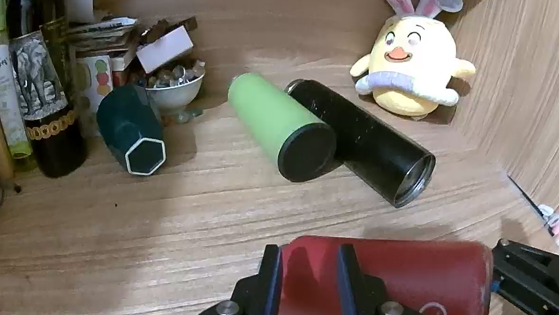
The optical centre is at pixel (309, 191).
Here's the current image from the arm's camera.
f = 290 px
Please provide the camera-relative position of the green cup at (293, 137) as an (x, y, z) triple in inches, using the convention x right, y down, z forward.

[-0.6, -1.5, 10.0]

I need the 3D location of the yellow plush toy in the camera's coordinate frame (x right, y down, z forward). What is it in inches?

[6.0, -7.0, 15.7]

